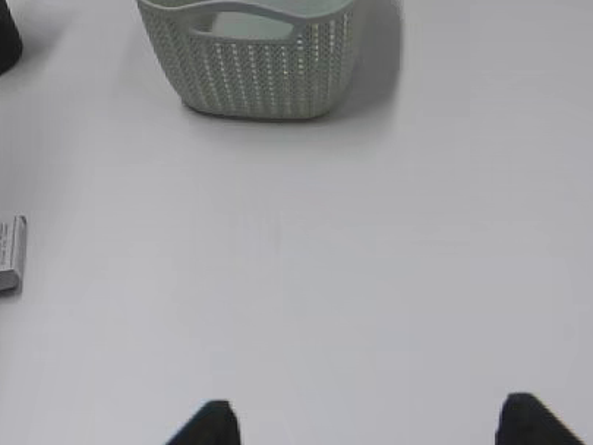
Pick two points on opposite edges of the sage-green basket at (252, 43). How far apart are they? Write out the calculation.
Real span ~ 13.4 cm
Edge pixels: (154, 49), (356, 49)
Apparent span = 356 - 154 = 202 px
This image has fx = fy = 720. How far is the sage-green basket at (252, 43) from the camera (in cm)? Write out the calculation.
Distance from the camera = focal length * real span / apparent span = 720 * 13.4 / 202 = 47.8 cm
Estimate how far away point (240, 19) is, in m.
0.573
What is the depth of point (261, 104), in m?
0.499
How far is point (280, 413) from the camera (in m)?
0.371
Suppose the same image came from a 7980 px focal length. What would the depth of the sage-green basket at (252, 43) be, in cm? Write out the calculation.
Distance from the camera = focal length * real span / apparent span = 7980 * 13.4 / 202 = 529.4 cm
